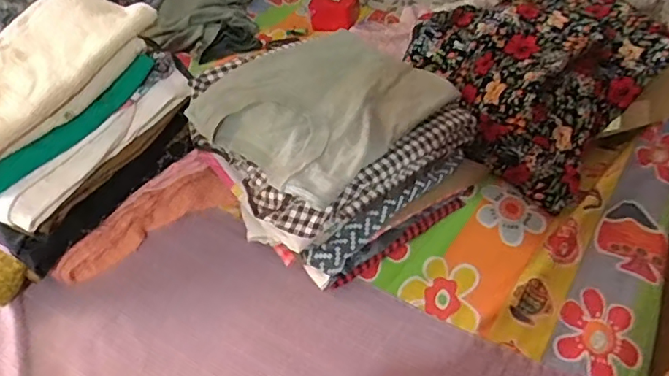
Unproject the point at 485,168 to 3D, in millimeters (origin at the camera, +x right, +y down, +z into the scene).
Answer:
(237, -33, 865)

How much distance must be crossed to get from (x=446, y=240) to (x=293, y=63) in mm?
340

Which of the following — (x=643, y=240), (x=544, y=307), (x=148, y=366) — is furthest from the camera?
(x=643, y=240)

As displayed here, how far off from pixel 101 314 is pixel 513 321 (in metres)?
0.544

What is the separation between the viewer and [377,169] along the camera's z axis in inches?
26.14

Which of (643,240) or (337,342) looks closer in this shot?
(337,342)

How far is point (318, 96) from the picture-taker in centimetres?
72.2

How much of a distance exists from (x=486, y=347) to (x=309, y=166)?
318 millimetres

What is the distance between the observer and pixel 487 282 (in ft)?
2.483

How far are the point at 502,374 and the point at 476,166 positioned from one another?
325 mm

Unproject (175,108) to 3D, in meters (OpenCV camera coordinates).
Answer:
(-0.225, -0.113, 0.733)

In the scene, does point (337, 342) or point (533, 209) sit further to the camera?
point (533, 209)

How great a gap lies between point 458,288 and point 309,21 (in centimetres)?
74.9

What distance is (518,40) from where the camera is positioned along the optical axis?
0.922m

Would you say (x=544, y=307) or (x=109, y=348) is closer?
(x=109, y=348)

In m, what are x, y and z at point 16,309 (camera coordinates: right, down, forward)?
(-0.427, 0.163, 0.693)

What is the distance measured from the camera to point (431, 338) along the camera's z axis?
0.698 metres

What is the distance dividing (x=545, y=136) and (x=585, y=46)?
0.188m

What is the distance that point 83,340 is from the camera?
0.667 metres

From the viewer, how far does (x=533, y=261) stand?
2.598 ft

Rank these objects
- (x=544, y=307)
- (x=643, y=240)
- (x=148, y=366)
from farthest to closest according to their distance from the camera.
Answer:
(x=643, y=240)
(x=544, y=307)
(x=148, y=366)

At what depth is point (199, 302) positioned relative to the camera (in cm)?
72.1

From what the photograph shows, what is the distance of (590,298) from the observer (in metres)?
0.756
